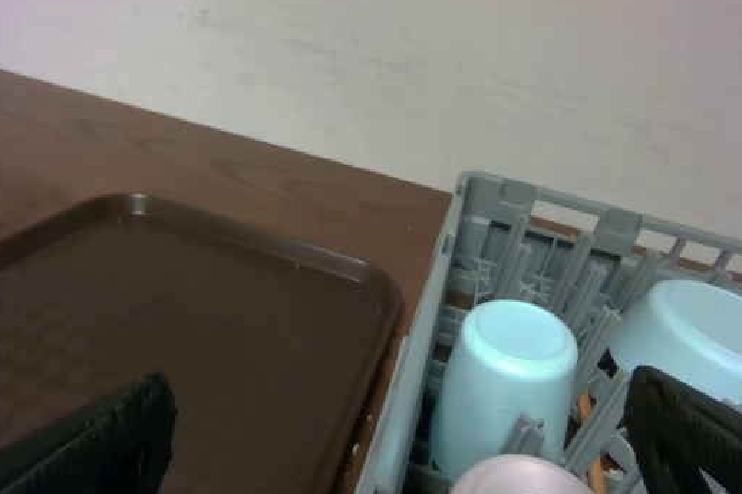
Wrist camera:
<question>How far forward along the gripper's pointing direction does the brown serving tray @ (x=139, y=287) sit relative to the gripper's fingertips? Use inches. Answer in a sentence.</question>
<answer>Along the gripper's pointing direction, the brown serving tray @ (x=139, y=287) lies ahead of the fingertips by 9.1 inches.</answer>
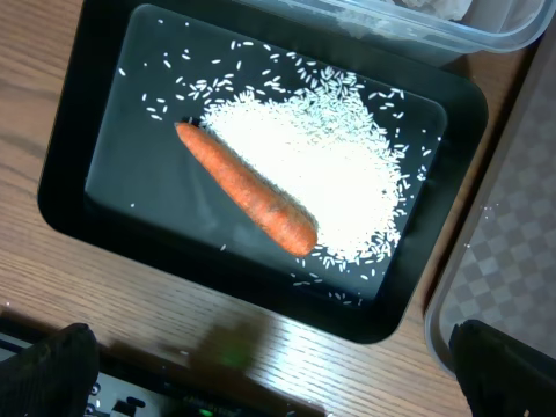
<question>How far forward along the gripper's pointing direction does the black tray @ (x=112, y=189) sit relative to the gripper's fingertips? Use inches. Answer in a sentence.</question>
<answer>Along the gripper's pointing direction, the black tray @ (x=112, y=189) lies ahead of the fingertips by 8.1 inches.</answer>
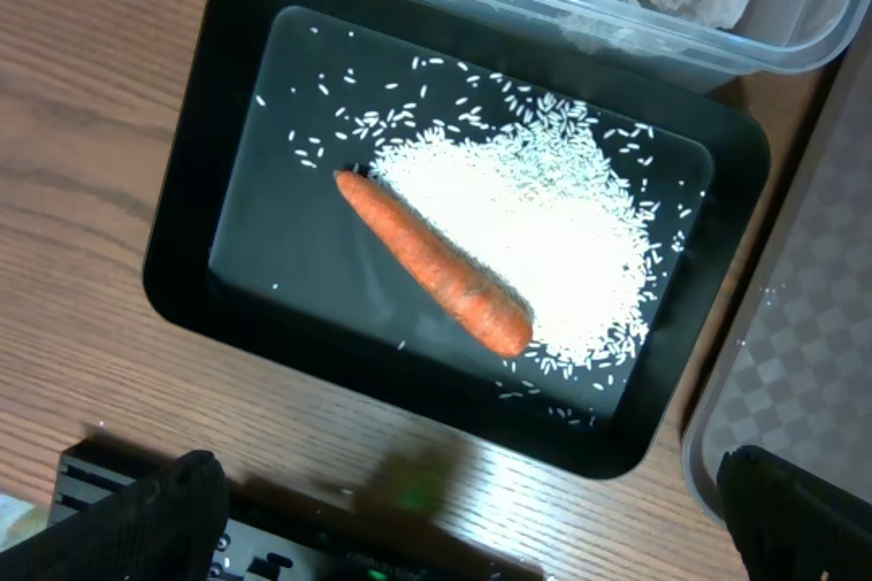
<question>How far forward along the gripper's pointing direction does the black tray @ (x=262, y=284) sit relative to the gripper's fingertips? Use inches. Answer in a sentence.</question>
<answer>Along the gripper's pointing direction, the black tray @ (x=262, y=284) lies ahead of the fingertips by 8.0 inches.</answer>
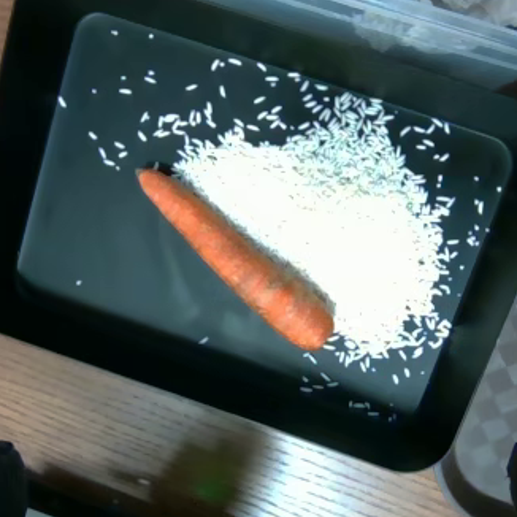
<question>How far forward along the gripper's pointing direction does the small orange carrot @ (x=271, y=291) sit relative to the gripper's fingertips? Use inches. Answer in a sentence.</question>
<answer>Along the gripper's pointing direction, the small orange carrot @ (x=271, y=291) lies ahead of the fingertips by 6.6 inches.</answer>
